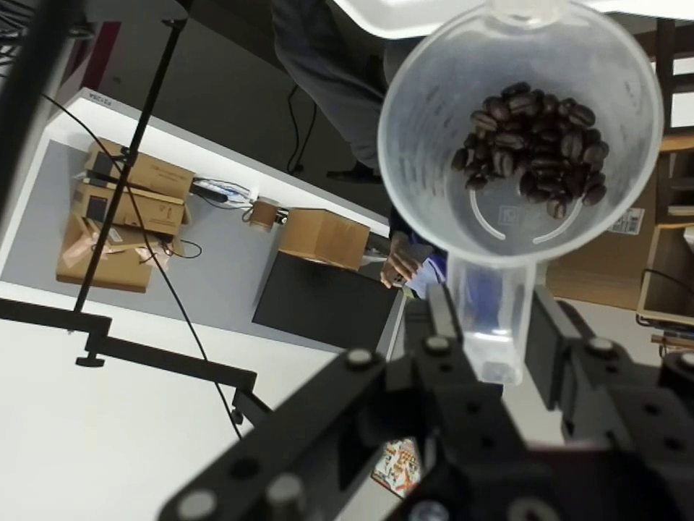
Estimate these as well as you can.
The depth of the spot at <356, 200> is 6.5 ft.
The spot at <66, 312> sits 2.5 ft from the camera.
From the lens, the spot at <219, 27> is about 8.0 ft away.
The distance between the lens and the spot at <606, 464> is 0.3 ft.
